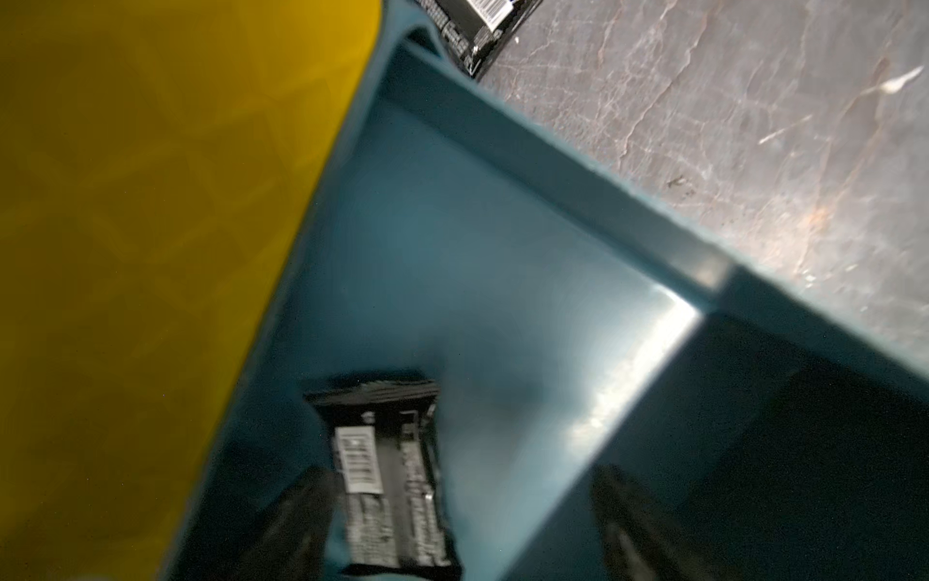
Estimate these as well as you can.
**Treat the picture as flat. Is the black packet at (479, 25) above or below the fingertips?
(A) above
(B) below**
A

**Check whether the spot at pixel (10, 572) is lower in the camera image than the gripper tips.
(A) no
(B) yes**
B

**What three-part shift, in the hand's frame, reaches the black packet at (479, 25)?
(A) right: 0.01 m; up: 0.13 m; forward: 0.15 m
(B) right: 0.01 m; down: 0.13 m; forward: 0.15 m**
A

